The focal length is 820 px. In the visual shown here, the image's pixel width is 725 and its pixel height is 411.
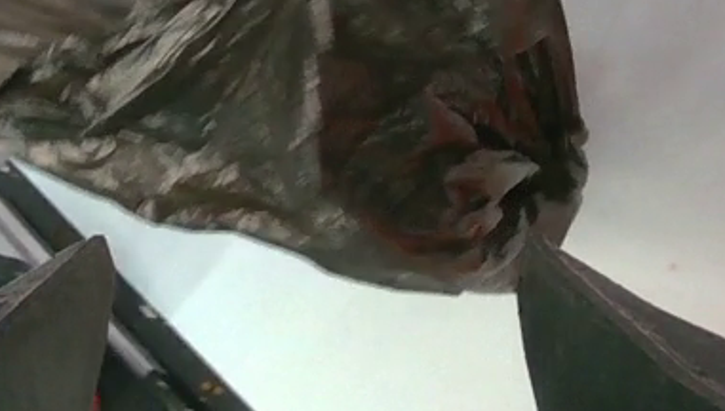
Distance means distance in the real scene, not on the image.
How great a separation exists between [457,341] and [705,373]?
475 millimetres

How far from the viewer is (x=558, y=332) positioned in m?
0.133

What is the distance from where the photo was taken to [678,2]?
599mm

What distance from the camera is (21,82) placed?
0.831ft

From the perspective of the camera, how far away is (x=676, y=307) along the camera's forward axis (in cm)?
51.6

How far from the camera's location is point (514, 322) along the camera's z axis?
1.808ft

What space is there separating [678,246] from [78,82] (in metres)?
0.405

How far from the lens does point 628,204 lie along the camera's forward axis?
55.3 centimetres

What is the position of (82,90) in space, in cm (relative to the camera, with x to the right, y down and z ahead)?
(-8.8, -3.6, 25.2)

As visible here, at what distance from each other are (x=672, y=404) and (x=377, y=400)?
0.488 m

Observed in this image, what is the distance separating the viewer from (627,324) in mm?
107

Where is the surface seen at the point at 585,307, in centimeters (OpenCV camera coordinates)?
(3.2, 1.4, 12.0)

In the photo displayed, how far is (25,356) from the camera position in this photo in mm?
106

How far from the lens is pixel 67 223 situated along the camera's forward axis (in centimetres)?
75.0

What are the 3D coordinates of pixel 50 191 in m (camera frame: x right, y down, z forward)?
(-0.302, -0.014, 0.777)

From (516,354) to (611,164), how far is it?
146mm

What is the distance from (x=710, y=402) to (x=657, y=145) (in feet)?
1.667
